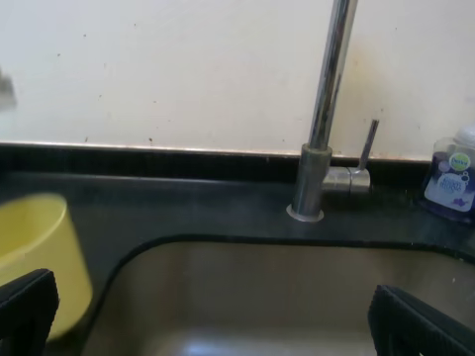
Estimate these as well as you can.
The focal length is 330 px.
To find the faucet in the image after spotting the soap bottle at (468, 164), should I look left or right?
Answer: left
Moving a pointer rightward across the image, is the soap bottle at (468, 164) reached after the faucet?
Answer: yes
